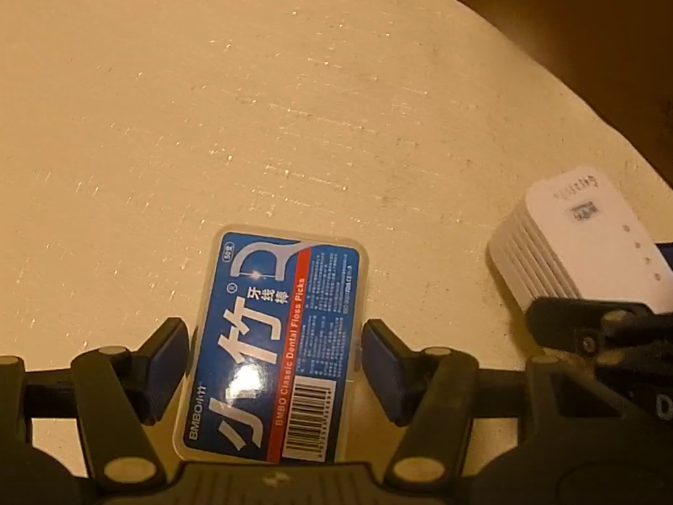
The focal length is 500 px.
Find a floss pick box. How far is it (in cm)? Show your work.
Pixel: (274, 344)
Endpoints: (195, 341), (355, 363)
Apparent span = sqrt((355 - 195)^2 + (363 - 341)^2) = 162 px
True span ≈ 4.8 cm
Distance from the camera = focal length * true span / apparent span = 500 * 4.8 / 162 = 14.8 cm
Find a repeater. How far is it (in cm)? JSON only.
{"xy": [587, 244], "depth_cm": 15.5}
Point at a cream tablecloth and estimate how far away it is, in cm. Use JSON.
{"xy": [157, 106], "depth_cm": 23.4}
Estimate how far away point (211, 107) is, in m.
0.234
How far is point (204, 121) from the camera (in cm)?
23.0
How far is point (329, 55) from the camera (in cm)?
24.9
